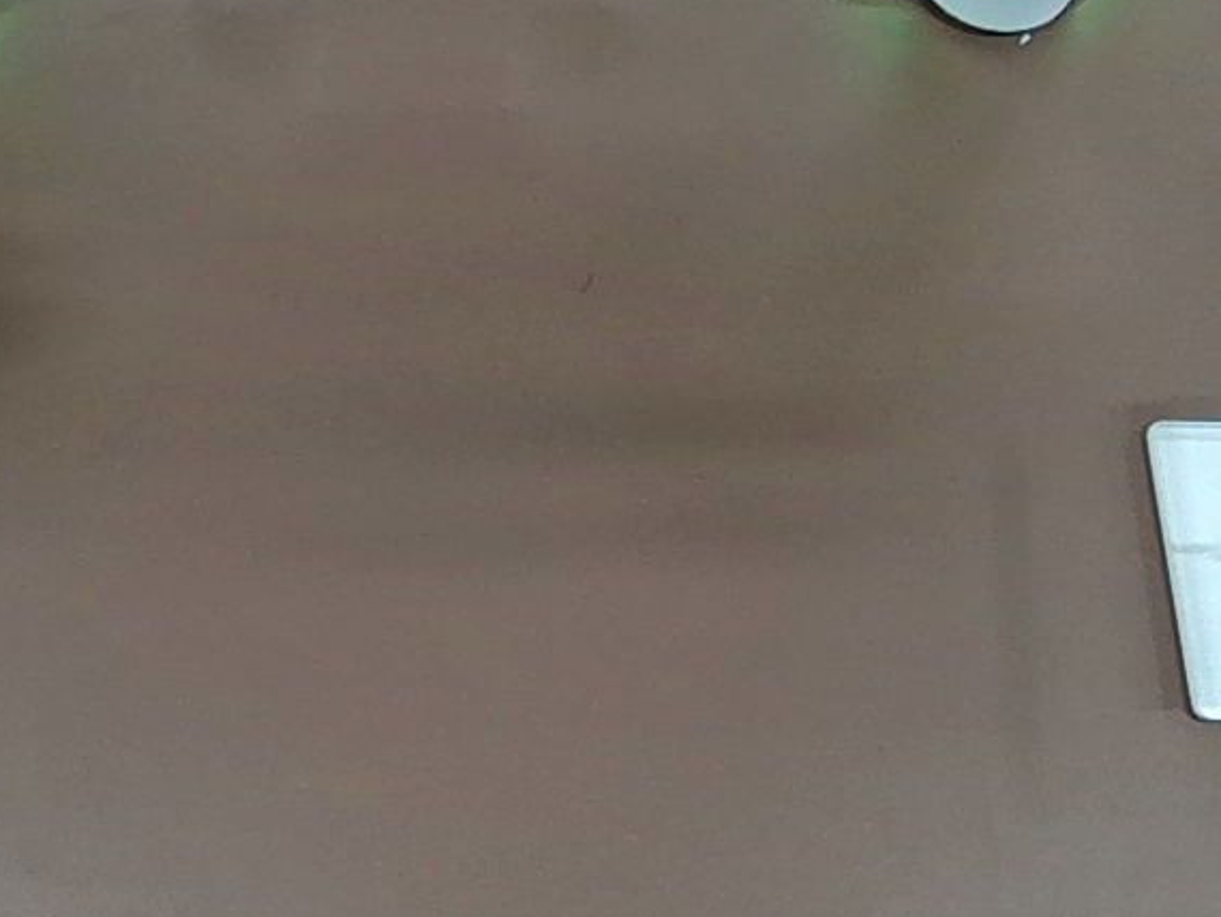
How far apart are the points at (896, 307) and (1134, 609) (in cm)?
30.6
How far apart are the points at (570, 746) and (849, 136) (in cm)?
60.3
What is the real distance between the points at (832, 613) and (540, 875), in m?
0.306
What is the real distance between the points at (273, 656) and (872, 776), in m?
0.466
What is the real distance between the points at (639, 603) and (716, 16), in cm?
57.2
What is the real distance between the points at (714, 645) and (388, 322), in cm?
38.2
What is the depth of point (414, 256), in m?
1.216
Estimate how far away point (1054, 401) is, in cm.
115.7
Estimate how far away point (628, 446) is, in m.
1.152
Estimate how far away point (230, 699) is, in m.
1.084
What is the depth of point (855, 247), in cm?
120.9
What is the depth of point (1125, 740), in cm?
105.6
